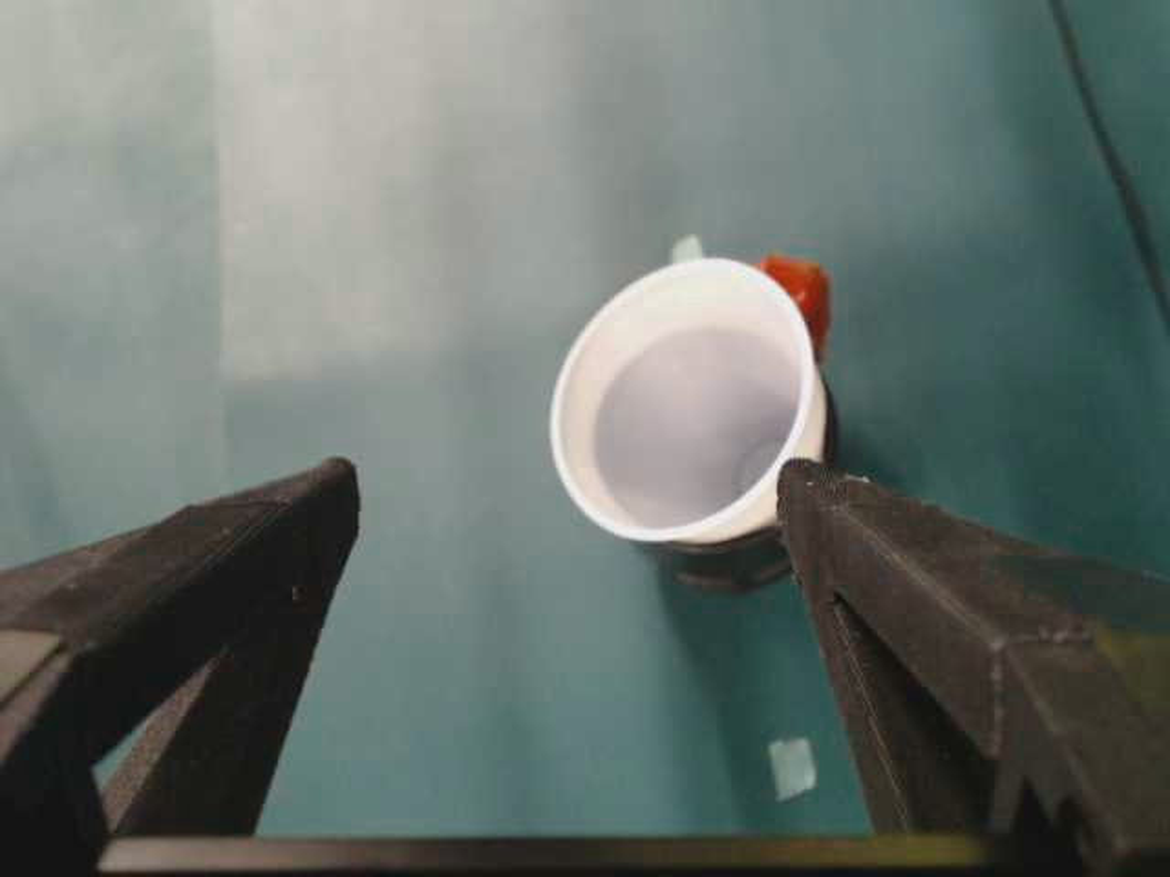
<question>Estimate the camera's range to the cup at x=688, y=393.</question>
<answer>36.2 cm</answer>
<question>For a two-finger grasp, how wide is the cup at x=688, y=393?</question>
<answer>7.7 cm</answer>
